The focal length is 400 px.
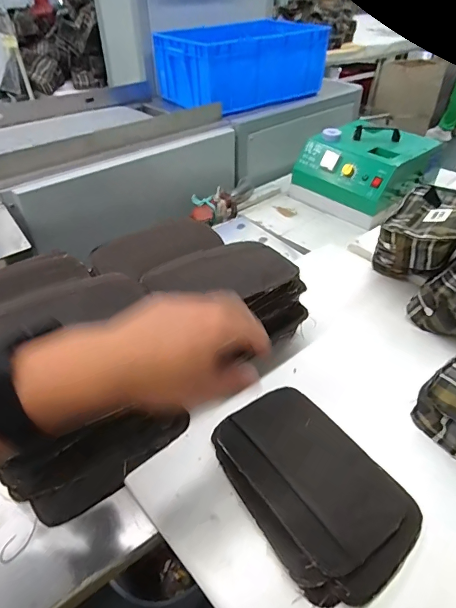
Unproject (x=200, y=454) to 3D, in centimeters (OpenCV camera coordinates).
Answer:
(-3.2, 17.9, 47.4)

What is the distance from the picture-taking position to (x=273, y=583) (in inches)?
14.98

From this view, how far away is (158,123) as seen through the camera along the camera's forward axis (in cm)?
106.7

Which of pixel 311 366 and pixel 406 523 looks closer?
pixel 406 523

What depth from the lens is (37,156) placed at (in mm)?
939

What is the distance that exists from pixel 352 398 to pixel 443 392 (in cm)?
11.2

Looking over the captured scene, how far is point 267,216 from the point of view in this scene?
3.906ft

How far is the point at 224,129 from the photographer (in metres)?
1.168

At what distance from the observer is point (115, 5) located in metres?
1.476

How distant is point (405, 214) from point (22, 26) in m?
1.962

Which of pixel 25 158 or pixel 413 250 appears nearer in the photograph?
pixel 413 250

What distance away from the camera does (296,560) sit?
0.375 m

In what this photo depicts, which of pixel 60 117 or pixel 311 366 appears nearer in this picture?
pixel 311 366

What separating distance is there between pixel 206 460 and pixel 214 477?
22 millimetres

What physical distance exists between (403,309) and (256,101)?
0.979 m

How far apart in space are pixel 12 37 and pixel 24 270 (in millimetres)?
1409

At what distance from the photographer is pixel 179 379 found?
0.913 feet

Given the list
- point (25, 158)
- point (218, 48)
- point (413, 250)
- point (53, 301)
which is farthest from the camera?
point (218, 48)

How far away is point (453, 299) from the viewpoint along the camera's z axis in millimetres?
617

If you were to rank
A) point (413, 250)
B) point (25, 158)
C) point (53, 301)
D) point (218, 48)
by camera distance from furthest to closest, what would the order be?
1. point (218, 48)
2. point (25, 158)
3. point (413, 250)
4. point (53, 301)

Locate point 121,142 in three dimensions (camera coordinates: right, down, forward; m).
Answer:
(-0.277, -0.418, 1.035)

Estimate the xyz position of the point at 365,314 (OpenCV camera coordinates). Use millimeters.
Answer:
(231, 18, 670)

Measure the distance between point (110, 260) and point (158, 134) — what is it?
1.955ft
